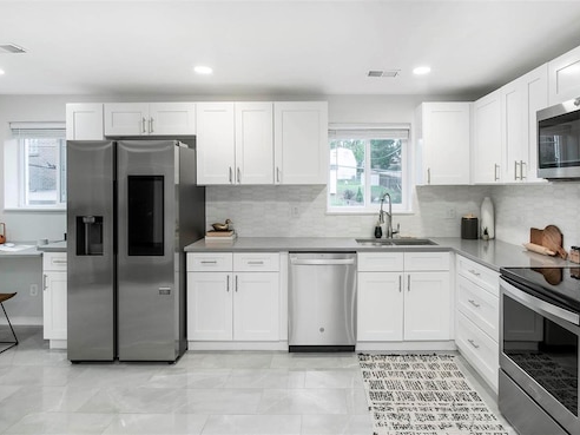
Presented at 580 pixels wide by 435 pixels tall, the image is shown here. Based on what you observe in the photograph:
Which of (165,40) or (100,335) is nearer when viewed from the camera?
(165,40)

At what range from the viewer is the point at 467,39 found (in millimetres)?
2607

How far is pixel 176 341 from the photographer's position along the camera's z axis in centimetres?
337

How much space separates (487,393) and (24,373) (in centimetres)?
346

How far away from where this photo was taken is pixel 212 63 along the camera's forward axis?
10.3 ft

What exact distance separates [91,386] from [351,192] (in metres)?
2.85

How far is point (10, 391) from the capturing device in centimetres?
294

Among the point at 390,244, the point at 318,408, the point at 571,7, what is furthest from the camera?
the point at 390,244

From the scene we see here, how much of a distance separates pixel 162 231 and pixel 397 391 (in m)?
2.16

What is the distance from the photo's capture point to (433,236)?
4.10 metres

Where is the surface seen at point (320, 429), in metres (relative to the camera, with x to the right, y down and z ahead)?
(0.18, 1.24, 2.37)

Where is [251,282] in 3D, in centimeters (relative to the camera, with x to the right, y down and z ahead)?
(-33, 56, 354)

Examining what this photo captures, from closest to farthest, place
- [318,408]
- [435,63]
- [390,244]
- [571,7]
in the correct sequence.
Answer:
[571,7]
[318,408]
[435,63]
[390,244]

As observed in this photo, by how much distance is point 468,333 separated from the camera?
10.1ft

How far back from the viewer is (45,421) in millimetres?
2541

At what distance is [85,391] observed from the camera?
2918 millimetres

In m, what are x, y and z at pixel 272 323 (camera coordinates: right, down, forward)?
(-0.15, 0.92, 3.55)

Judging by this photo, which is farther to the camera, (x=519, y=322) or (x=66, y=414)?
(x=66, y=414)

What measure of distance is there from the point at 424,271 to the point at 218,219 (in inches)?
82.1

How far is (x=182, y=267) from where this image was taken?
351 cm

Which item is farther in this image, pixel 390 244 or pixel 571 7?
pixel 390 244

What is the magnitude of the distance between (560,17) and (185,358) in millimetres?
3577

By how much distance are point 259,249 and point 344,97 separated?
1807mm
